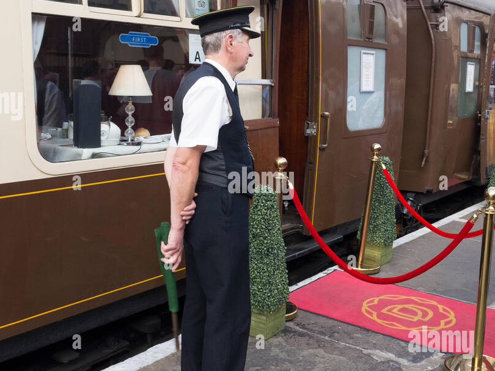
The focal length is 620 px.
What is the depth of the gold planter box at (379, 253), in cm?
603.1
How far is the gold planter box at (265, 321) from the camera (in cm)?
432.0
